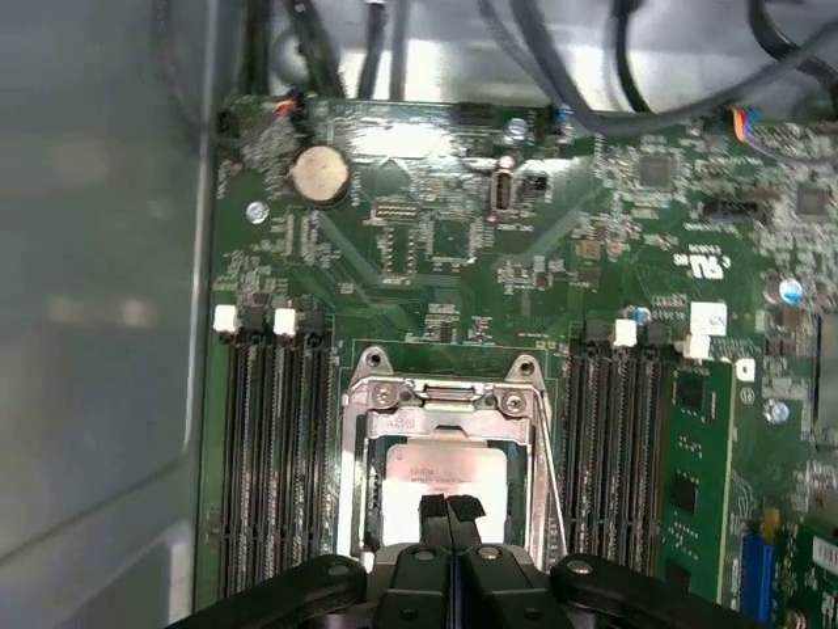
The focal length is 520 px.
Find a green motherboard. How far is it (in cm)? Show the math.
Location: (406, 245)
Edges: (208, 351), (822, 371)
Size in the image = sqrt((822 - 208)^2 + (371 - 351)^2) = 614 px
Real size: about 22.6 cm
Depth = focal length * real size / size in the image = 520 * 22.6 / 614 = 19.1 cm
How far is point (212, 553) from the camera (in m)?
0.191
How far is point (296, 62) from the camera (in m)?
0.207
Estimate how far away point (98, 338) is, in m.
0.134
